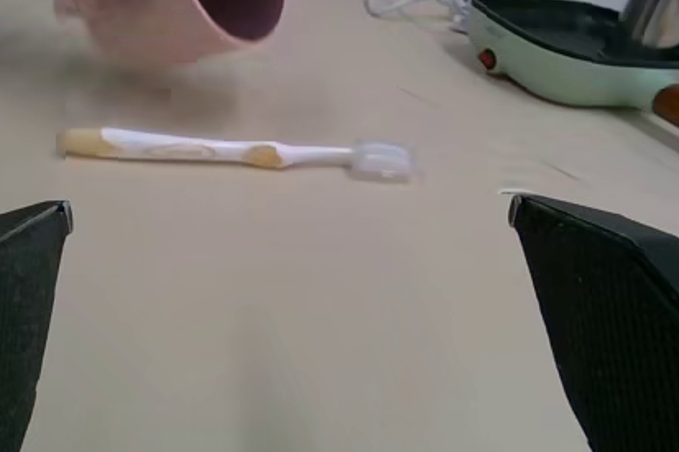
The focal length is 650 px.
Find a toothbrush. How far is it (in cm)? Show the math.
Position in the image: (235, 152)
Edge pixels: (57, 143), (412, 164)
Size in pixels = √((412 − 57)² + (164 − 143)²) = 356 px
Actual size ≈ 18.8 cm
Distance from the camera = focal length × actual size / size in pixels = 650 × 18.8 / 356 = 34.3 cm
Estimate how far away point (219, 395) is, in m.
0.204
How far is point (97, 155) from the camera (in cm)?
32.7
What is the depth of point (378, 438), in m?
0.195
